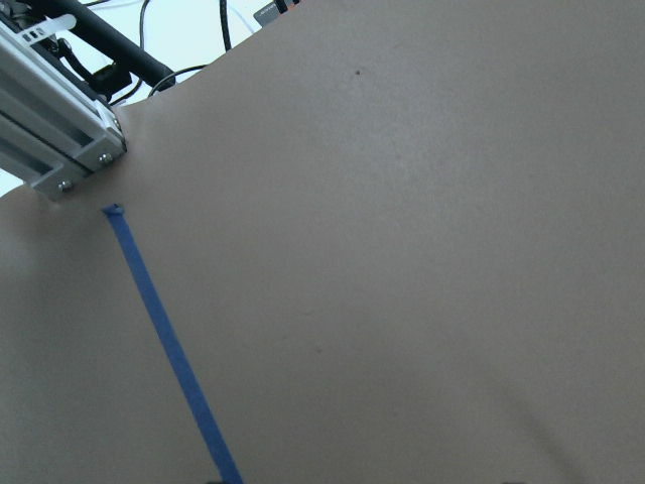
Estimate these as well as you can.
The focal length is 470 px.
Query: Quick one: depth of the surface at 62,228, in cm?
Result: 32
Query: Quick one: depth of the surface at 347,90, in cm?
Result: 31
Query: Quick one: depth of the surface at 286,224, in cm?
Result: 29
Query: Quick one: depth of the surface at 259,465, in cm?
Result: 24
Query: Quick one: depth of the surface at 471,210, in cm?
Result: 26
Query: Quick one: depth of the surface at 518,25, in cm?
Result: 29
